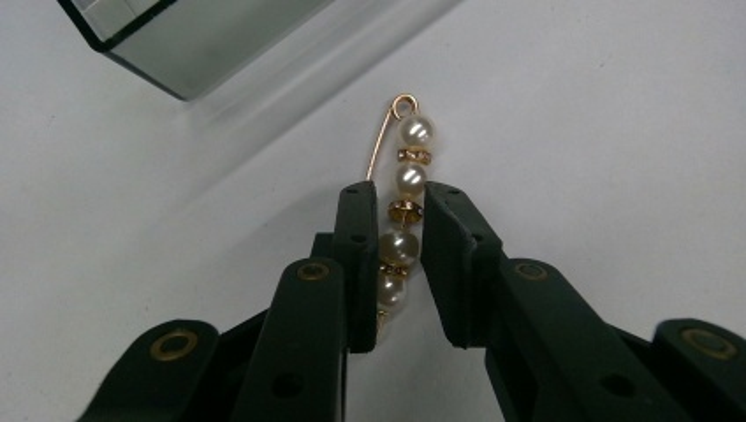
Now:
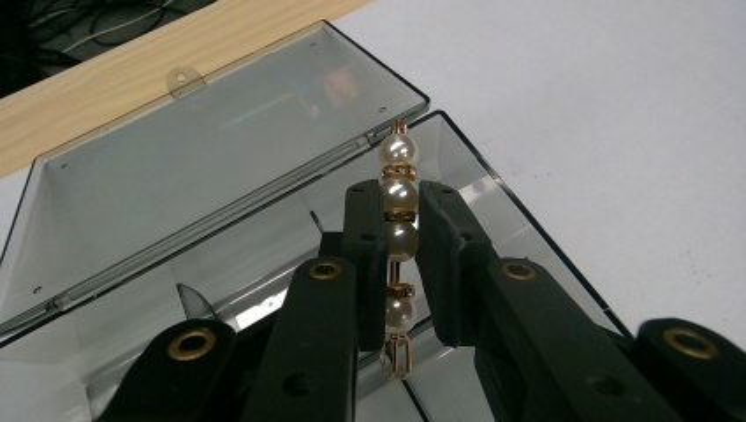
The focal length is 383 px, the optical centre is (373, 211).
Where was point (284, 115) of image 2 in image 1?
out of view
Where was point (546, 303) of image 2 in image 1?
on the gripper
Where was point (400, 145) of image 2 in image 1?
moved
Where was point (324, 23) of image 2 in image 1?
out of view
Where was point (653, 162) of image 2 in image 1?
out of view
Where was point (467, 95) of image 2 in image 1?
out of view
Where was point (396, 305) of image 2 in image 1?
moved
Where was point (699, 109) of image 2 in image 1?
out of view
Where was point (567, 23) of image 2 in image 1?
out of view
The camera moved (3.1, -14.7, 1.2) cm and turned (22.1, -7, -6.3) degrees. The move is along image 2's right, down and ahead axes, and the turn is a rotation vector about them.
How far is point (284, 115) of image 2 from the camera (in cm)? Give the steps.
In image 1: out of view, so can't triangulate
Depth by eye ≈ 20.4 cm
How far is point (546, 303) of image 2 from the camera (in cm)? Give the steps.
In image 1: it moves with the camera, so can't triangulate
Depth by eye ≈ 6.5 cm
